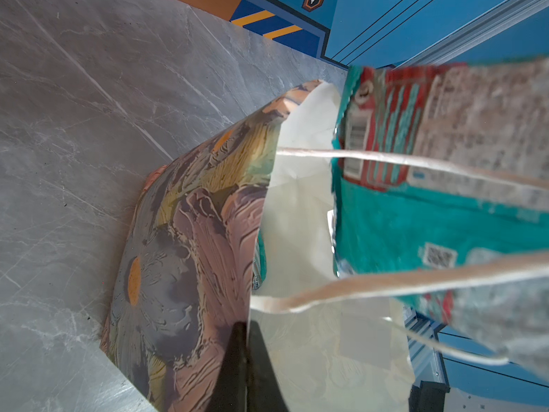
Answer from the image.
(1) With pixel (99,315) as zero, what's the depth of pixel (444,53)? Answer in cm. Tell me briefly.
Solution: Roughly 45 cm farther from the camera.
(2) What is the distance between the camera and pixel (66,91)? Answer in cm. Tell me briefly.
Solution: 27 cm.
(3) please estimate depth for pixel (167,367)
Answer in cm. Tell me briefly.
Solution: Approximately 11 cm.
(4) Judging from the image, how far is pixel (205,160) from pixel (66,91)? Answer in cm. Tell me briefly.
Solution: Estimated: 29 cm.
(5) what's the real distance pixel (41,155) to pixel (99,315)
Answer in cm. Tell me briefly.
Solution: Straight line: 19 cm.
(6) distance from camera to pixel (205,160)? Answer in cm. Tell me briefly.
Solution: Roughly 12 cm from the viewpoint.
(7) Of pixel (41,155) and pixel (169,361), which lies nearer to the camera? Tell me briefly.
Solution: Pixel (169,361).
